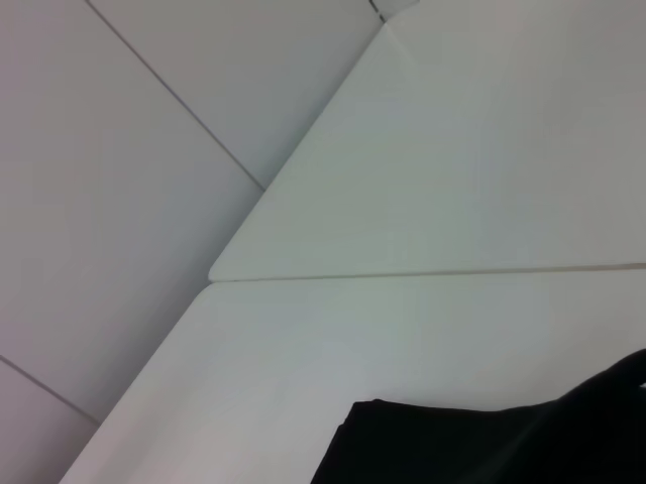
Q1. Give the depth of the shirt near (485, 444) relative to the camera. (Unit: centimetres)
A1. Roughly 36.3 cm.

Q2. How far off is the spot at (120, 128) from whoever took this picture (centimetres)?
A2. Maybe 79.0 cm.

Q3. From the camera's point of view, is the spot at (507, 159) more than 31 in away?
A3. No

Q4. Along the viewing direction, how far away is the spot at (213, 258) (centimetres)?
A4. The spot at (213, 258) sits about 87.9 cm away.

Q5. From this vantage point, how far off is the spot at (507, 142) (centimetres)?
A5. Looks like 57.9 cm.

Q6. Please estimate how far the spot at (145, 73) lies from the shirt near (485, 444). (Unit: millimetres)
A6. I'd say 653 mm.

